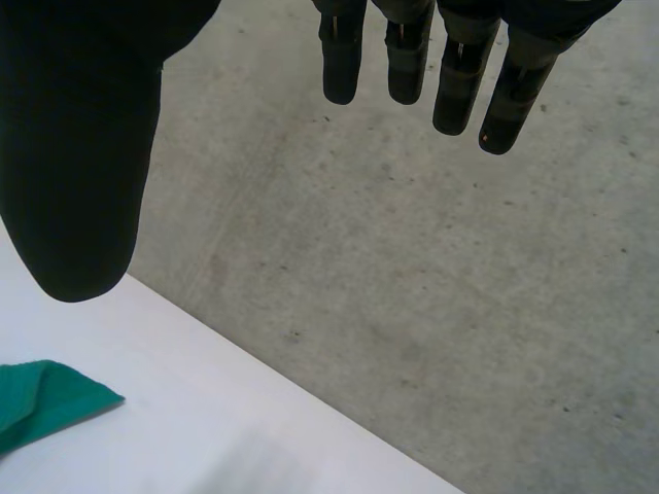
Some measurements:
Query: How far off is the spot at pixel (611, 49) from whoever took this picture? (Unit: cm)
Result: About 59.5 cm.
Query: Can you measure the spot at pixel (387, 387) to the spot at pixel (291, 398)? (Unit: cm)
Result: About 16.3 cm.
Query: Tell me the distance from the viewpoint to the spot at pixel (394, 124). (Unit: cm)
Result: Its depth is about 66.0 cm.
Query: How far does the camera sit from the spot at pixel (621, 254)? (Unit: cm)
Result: I'd say 60.9 cm.
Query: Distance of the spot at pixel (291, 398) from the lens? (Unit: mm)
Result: Around 663 mm.
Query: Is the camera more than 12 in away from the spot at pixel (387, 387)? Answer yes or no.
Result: Yes
